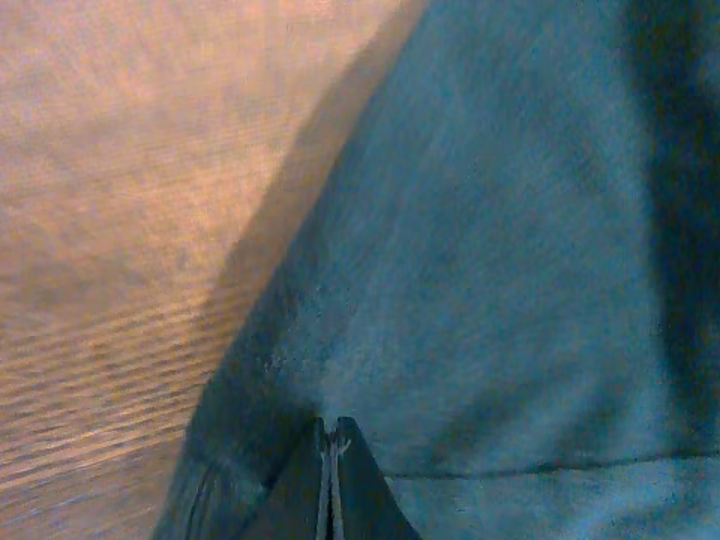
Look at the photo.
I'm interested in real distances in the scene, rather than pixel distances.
Query: Could you work out the distance between the point at [449, 396] and the point at [642, 255]? No need to be exact.
Result: 7 cm
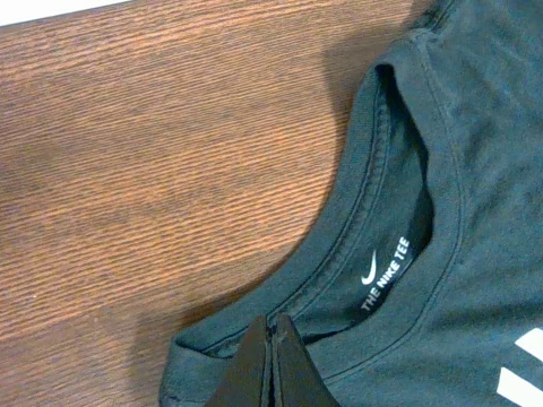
Query: Could you work out the distance between the point at [15, 130] and the point at [284, 305]? No need to be exact.
Result: 16 cm
